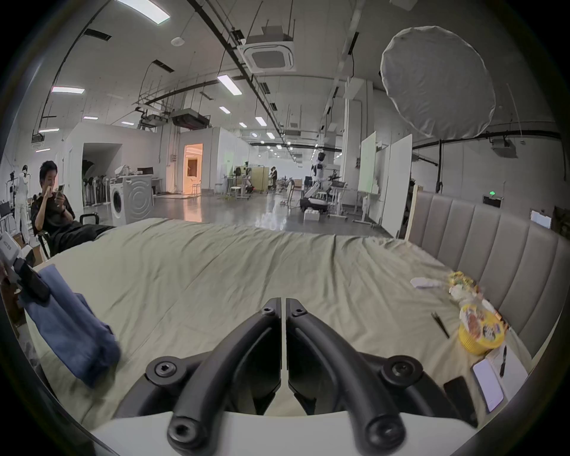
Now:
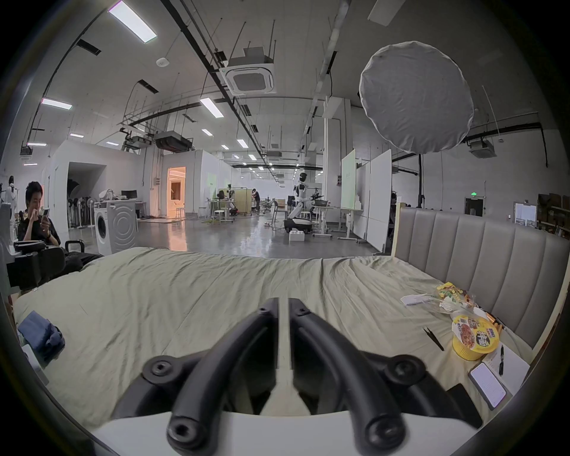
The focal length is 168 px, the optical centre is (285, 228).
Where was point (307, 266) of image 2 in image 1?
[319, 240]
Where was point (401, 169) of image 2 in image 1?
[421, 158]
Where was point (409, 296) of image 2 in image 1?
[419, 279]
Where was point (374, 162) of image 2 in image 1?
[394, 146]
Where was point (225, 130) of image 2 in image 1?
[243, 108]
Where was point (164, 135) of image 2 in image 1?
[180, 113]
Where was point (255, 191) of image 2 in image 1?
[274, 170]
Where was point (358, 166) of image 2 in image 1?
[378, 149]
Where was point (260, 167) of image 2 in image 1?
[278, 146]
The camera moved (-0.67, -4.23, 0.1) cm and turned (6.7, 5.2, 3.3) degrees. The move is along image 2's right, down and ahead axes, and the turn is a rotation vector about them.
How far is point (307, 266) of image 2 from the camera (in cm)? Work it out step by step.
Same point in image 1: (319, 240)
Lens distortion: small
Without the rotation = (319, 240) rotated by (-6.7, -5.2, -3.3) degrees = (305, 258)
Shift in y = 258 - 266 = -8 px, too small to triangulate
Estimated depth: about 87.7 cm
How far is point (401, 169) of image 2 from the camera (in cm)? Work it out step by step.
Same point in image 1: (421, 158)
Lens distortion: too large to triangulate
Estimated depth: about 743.6 cm
